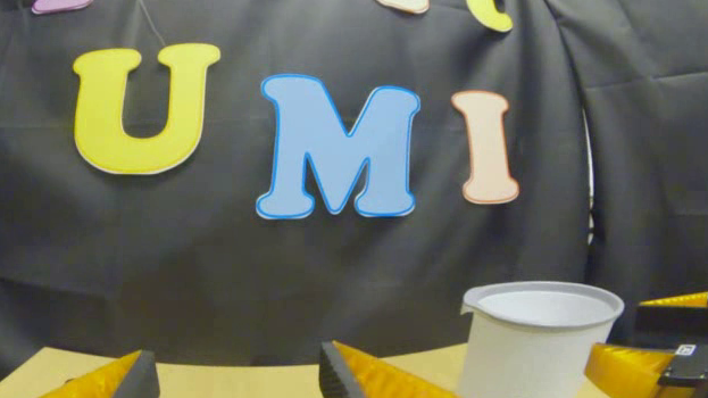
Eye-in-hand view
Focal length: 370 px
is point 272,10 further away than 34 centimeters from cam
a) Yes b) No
a
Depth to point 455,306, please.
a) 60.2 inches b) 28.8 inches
b
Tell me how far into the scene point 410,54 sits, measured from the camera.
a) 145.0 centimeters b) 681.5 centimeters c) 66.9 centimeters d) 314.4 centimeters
c
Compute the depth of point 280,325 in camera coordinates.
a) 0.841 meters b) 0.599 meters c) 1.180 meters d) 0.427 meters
b
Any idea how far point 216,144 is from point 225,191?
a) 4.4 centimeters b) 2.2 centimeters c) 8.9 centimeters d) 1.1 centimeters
c
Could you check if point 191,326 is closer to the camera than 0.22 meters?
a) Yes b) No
b
